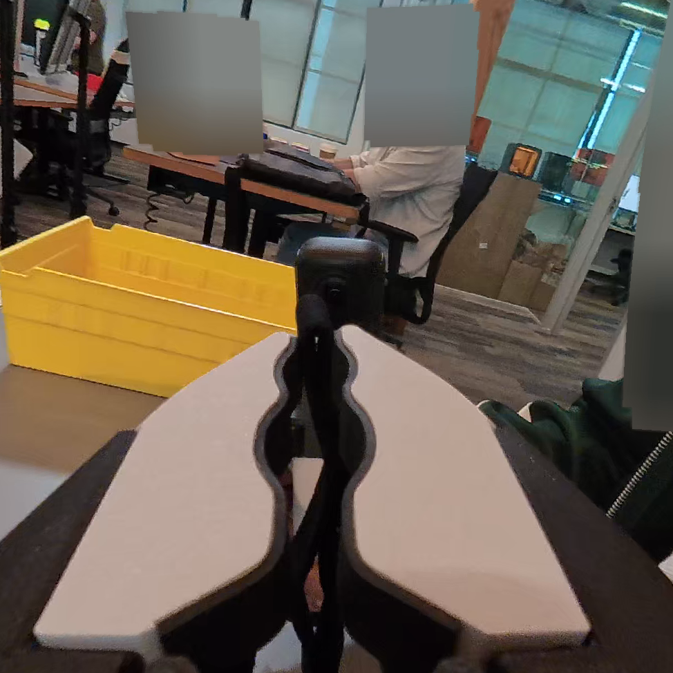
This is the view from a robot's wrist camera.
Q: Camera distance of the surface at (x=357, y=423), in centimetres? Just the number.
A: 9.7
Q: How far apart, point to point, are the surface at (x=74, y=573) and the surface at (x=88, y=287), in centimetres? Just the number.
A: 44.1
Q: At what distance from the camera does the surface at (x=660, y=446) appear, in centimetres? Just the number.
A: 33.8
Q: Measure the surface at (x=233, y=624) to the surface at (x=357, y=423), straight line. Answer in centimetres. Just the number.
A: 4.0
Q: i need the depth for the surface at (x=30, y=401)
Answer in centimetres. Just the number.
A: 45.8
